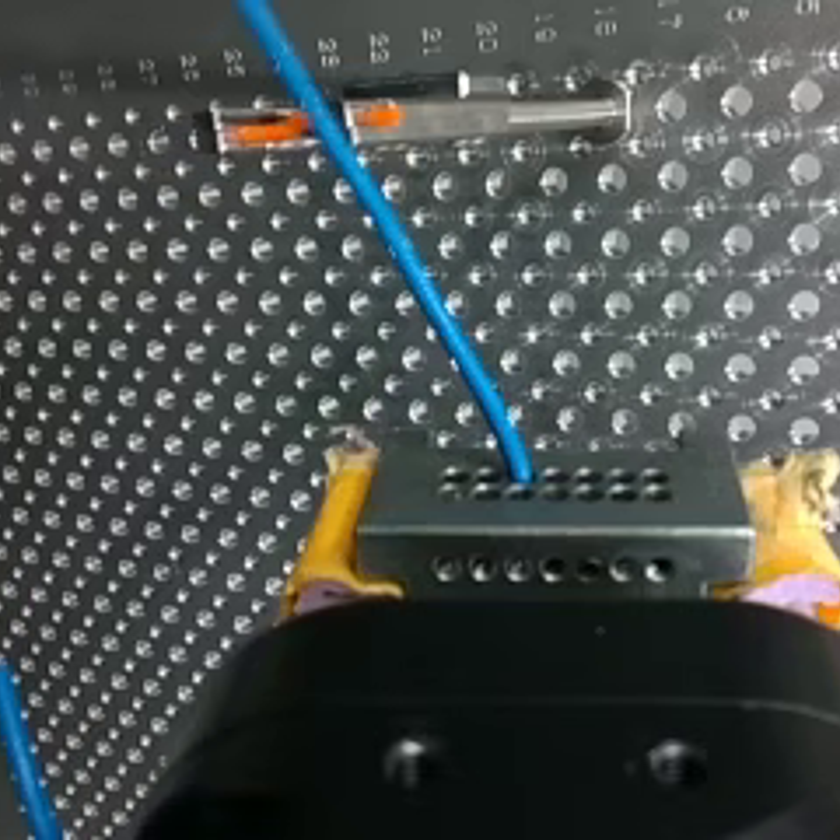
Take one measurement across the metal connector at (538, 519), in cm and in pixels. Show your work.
True span ~ 4.3 cm
Edge pixels: (358, 519), (747, 519)
Span in pixels = 747 - 358 = 389 px
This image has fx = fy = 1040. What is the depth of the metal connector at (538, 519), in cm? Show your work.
Depth = focal length * true span / span in pixels = 1040 * 4.3 / 389 = 11.5 cm
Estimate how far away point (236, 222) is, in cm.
39.7
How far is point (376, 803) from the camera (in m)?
0.07
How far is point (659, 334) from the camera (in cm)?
34.4
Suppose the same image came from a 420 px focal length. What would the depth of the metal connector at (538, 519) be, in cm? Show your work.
Depth = focal length * true span / span in pixels = 420 * 4.3 / 389 = 4.6 cm
